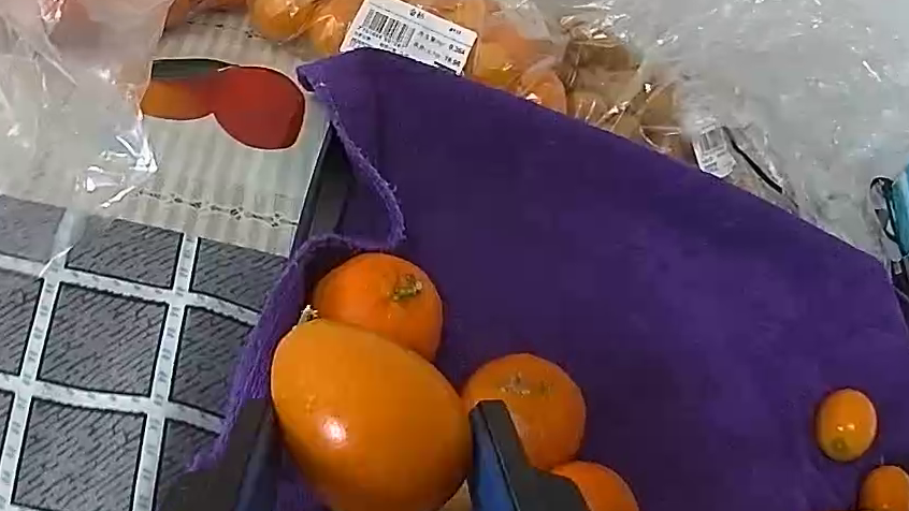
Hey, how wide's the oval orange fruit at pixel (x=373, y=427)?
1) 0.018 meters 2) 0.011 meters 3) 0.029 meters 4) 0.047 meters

3) 0.029 meters

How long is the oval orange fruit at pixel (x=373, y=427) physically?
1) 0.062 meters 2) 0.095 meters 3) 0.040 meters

3) 0.040 meters

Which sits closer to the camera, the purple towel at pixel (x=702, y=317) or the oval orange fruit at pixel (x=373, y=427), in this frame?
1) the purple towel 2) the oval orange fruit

2) the oval orange fruit

